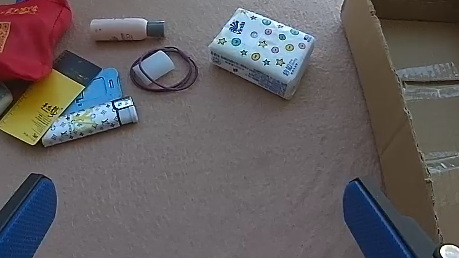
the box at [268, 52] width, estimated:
7.6 cm
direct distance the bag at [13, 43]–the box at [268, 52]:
21.6 cm
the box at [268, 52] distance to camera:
26.6 cm
